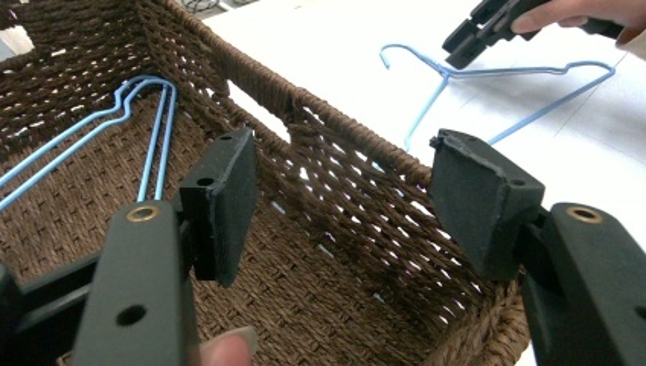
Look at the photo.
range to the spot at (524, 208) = 7.9cm.
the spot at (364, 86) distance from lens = 38.2cm.
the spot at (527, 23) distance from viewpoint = 30.5cm.
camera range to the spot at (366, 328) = 21.0cm.
